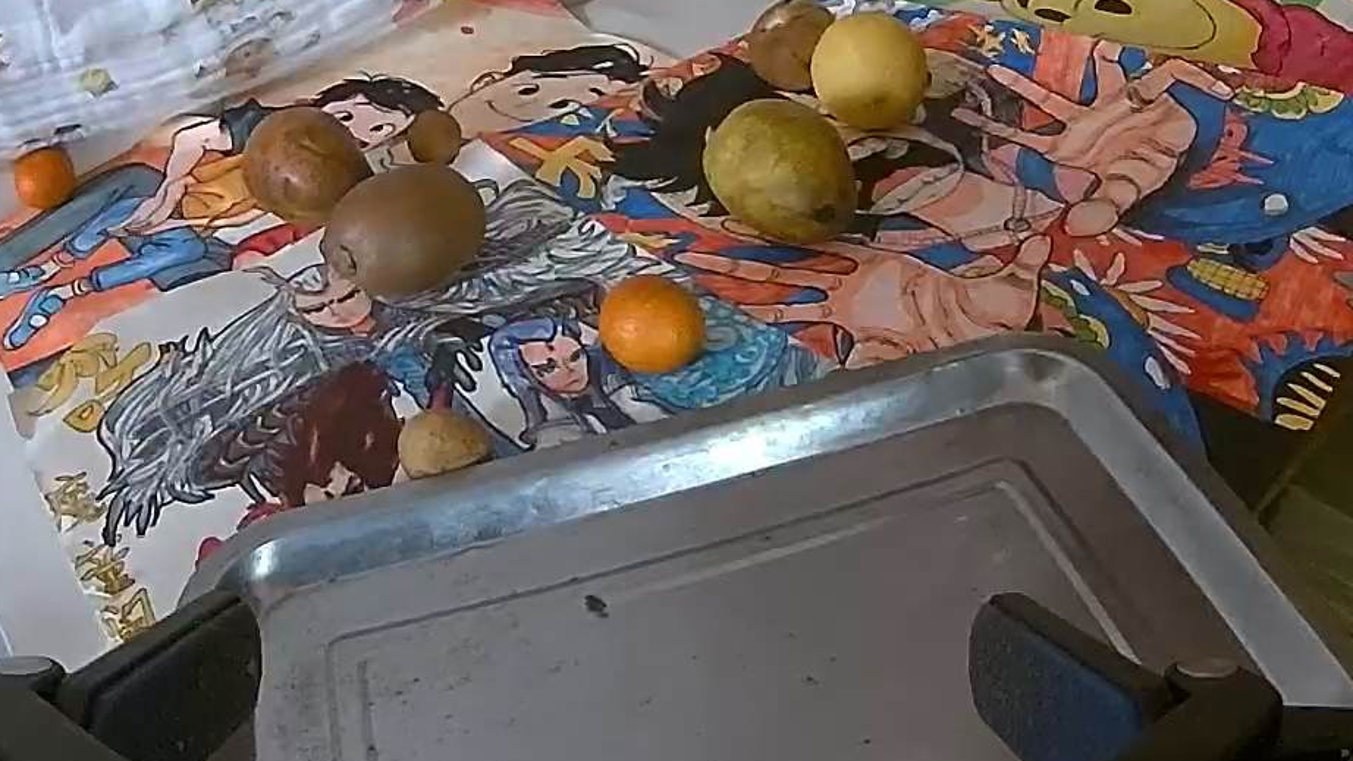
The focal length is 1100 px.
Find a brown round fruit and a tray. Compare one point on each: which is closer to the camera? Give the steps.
Brown round fruit: at (410, 225), depth ~ 41.2 cm
Tray: at (678, 656), depth ~ 28.9 cm
Depths: 28.9 < 41.2
Closer: tray
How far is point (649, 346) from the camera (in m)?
0.37
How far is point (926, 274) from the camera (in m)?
0.41
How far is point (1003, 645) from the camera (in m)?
0.12
